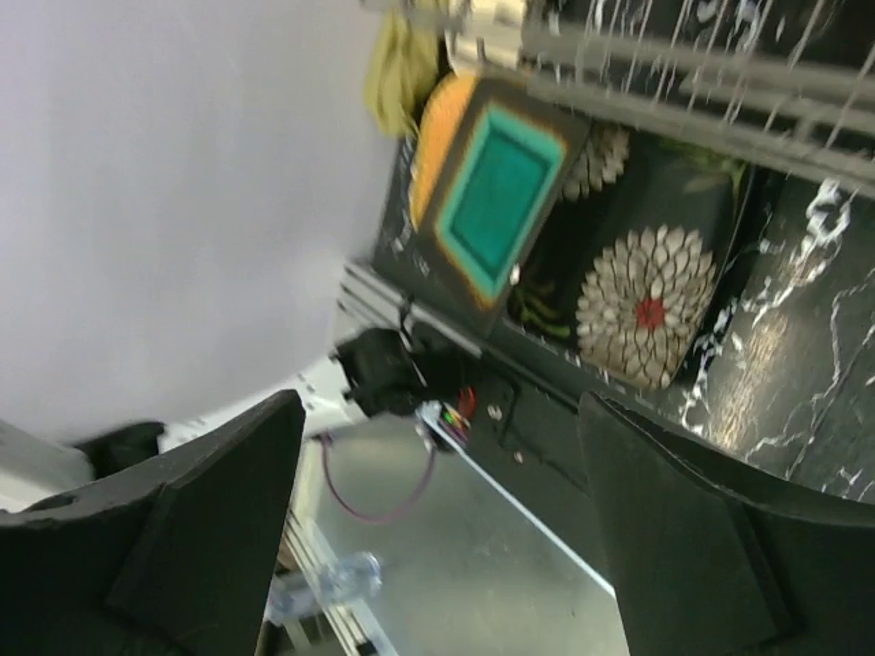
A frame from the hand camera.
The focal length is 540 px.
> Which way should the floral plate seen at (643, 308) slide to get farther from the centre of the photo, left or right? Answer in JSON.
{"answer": "right"}
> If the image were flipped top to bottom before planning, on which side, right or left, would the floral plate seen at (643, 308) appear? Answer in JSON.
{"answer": "right"}
